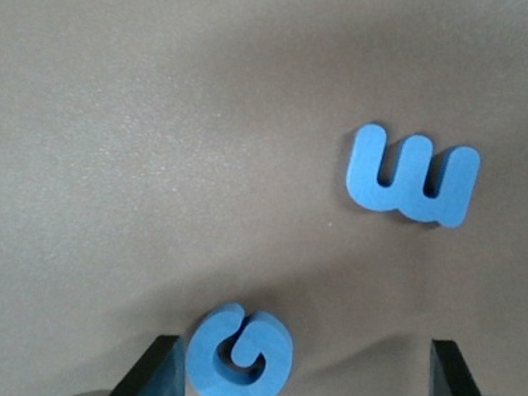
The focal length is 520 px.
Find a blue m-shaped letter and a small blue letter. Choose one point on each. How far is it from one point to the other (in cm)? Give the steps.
Blue m-shaped letter: at (403, 195), depth ≈ 15.1 cm
Small blue letter: at (244, 384), depth ≈ 15.7 cm
Gap in the image plane ≈ 7.6 cm
Depth gap = 15.7 − 15.1 = 0.6 cm
Straight-line distance = √(gap in the image plane² + depth gap²) = √(7.6² + 0.6²) = 7.6 cm
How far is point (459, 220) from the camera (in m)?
0.151
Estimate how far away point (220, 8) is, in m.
0.148
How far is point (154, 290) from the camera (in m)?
0.159
